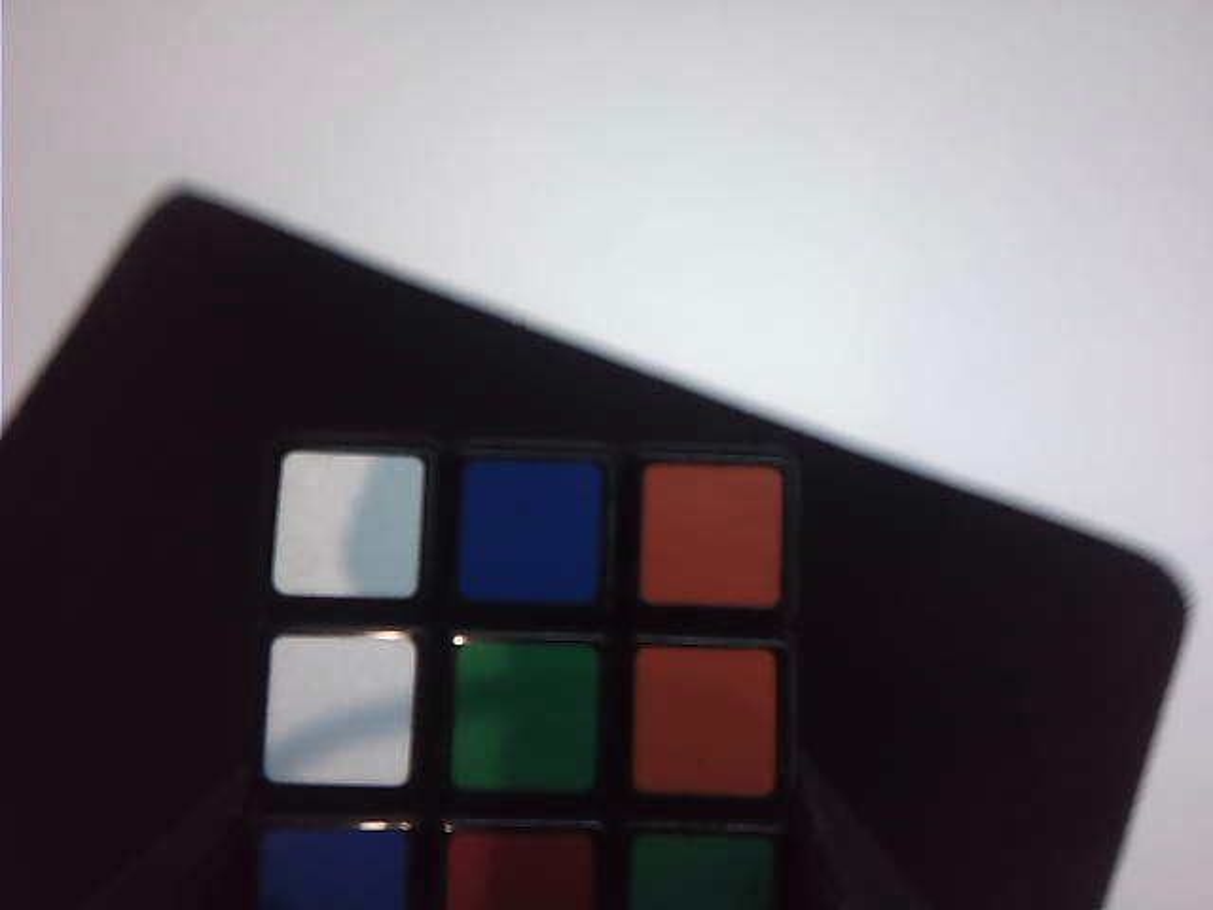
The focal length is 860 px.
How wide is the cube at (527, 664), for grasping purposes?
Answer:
1.5 centimeters.
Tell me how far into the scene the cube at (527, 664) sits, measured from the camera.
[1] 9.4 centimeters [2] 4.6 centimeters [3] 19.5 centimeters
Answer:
1
